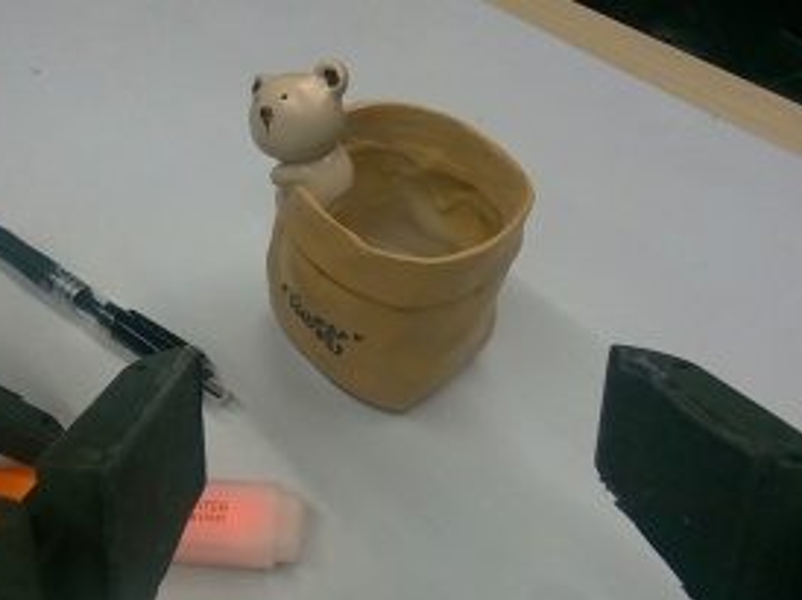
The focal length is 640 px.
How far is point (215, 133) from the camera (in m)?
0.331
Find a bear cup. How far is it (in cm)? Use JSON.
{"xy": [390, 264], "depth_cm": 17.0}
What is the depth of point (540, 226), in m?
0.294
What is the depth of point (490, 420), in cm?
22.7
